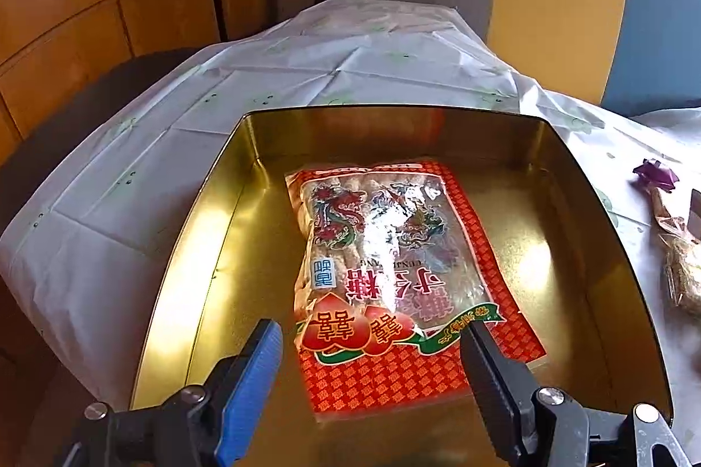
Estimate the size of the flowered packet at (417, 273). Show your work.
Physical size ≈ 13.8 cm
Edges: (294, 299), (494, 257)
Apparent size = √((494 − 294)² + (299 − 257)²) = 204 px
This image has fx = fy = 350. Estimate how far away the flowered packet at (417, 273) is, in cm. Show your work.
Depth = focal length × physical size / apparent size = 350 × 13.8 / 204 = 23.7 cm
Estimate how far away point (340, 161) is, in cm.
31.2
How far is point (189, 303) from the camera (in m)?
0.201
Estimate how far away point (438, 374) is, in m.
0.183
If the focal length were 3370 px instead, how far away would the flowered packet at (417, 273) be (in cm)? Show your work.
Depth = focal length × physical size / apparent size = 3370 × 13.8 / 204 = 228.0 cm
